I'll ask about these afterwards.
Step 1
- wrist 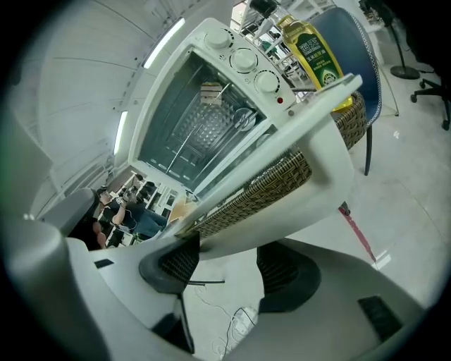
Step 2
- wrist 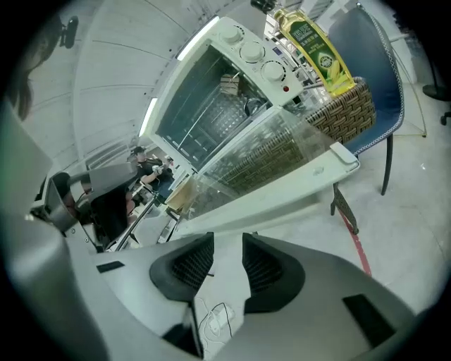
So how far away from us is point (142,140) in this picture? 310.8 centimetres
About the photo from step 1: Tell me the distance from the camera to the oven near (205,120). 42.0 centimetres
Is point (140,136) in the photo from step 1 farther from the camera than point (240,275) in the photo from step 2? No
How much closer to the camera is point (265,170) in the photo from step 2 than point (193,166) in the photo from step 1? 26.8 centimetres
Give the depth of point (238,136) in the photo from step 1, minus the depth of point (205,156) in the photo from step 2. -15.2 centimetres
